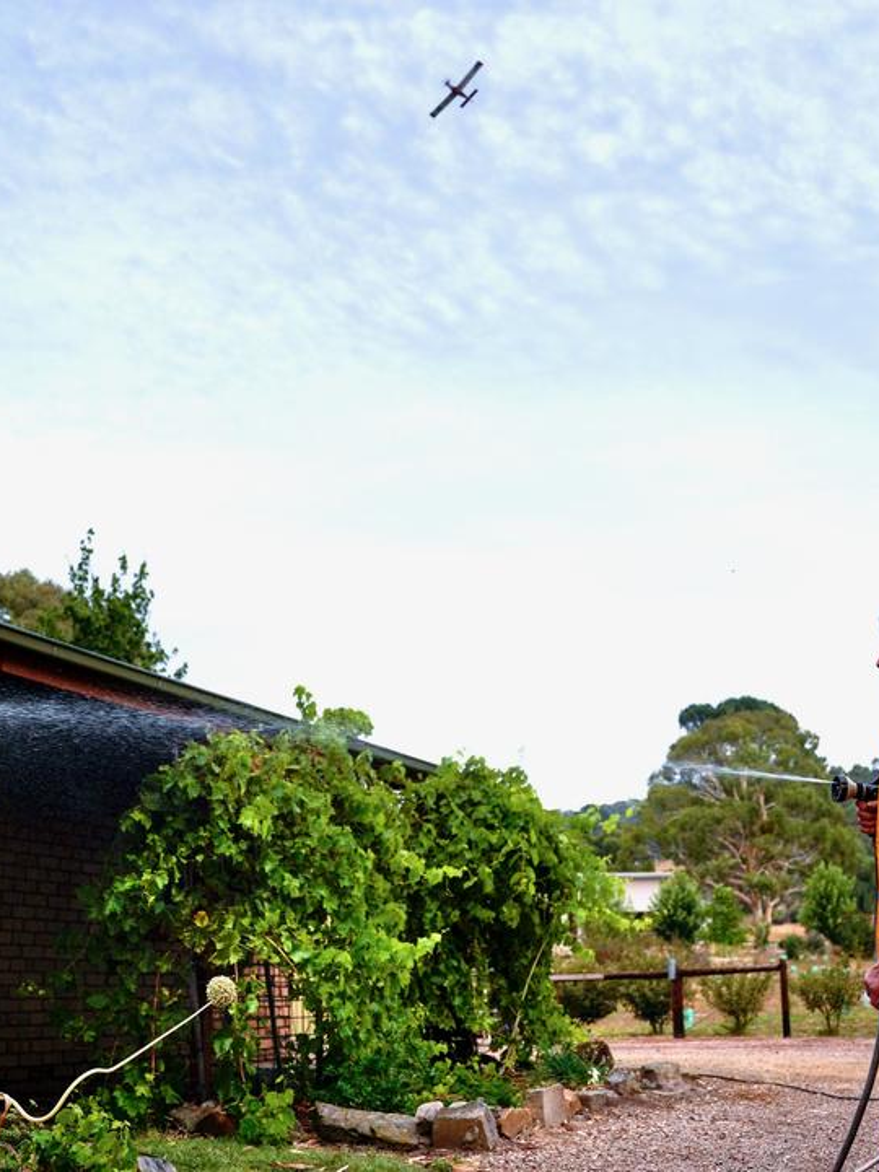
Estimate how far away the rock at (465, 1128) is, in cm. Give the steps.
Edges: (431, 1127), (497, 1127)
Actual size ≈ 34.3 cm
Size in the image = 497 - 431 = 66 px
Focal length ≈ 1360 px
Depth = focal length · actual size / size in the image = 1360 · 34.3 / 66 = 706.8 cm
